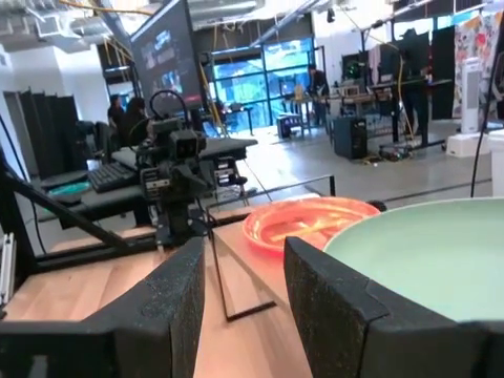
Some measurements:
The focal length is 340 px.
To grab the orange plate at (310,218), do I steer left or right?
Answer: Right, that's it.
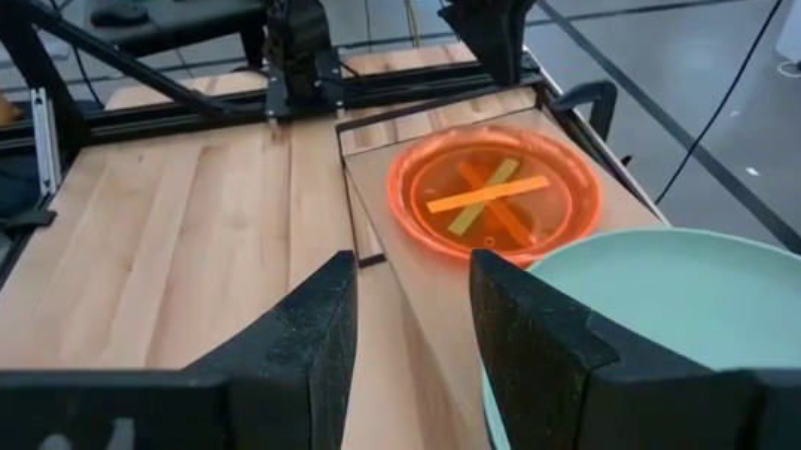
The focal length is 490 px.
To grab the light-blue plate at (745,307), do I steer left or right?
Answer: Right, that's it.
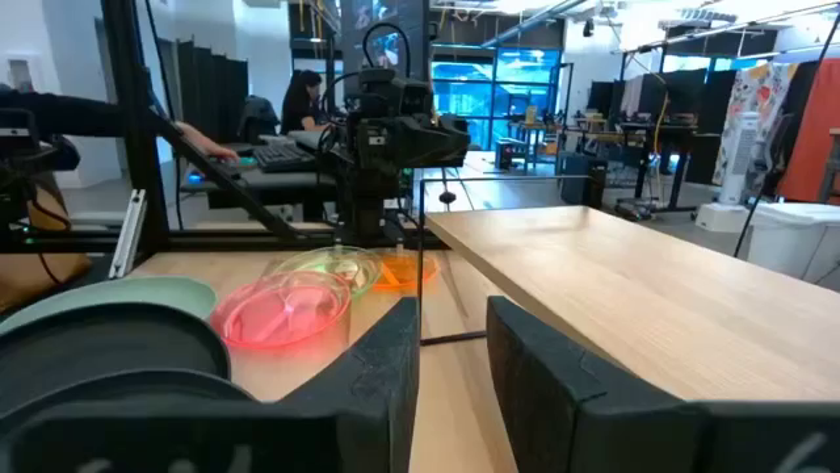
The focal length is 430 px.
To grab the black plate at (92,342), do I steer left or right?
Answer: Left, that's it.
